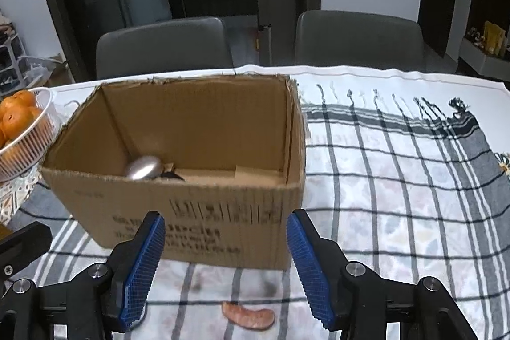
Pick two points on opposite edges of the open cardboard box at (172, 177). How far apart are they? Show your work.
True size ≈ 19.9 cm
Edges: (169, 260), (176, 77)
Size in pixels = √((176 − 169)² + (260 − 77)²) = 183 px
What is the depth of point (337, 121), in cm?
43.7
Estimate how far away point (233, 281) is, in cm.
26.5
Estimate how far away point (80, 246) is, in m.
0.31
